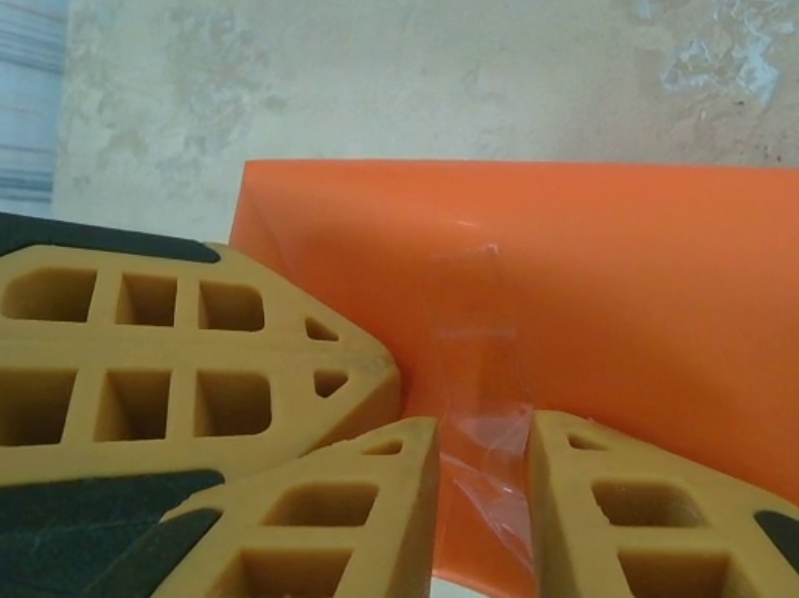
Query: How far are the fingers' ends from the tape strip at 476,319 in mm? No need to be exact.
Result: 19 millimeters.
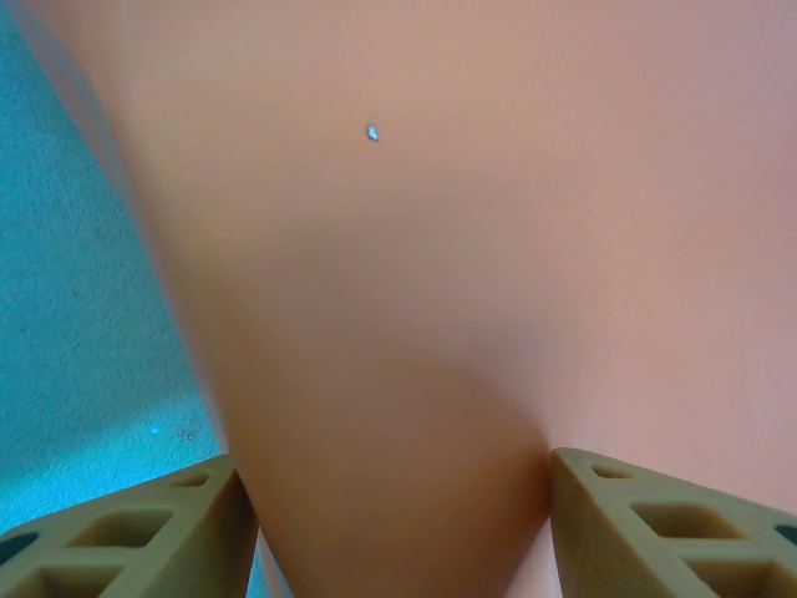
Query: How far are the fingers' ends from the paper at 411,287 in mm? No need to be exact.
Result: 37 millimeters.
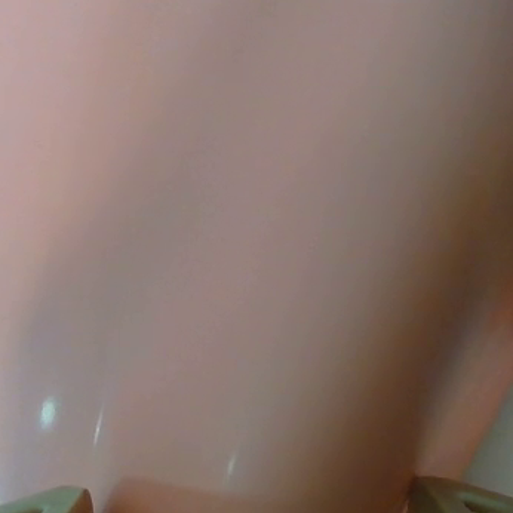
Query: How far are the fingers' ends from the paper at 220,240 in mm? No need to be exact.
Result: 44 millimeters.
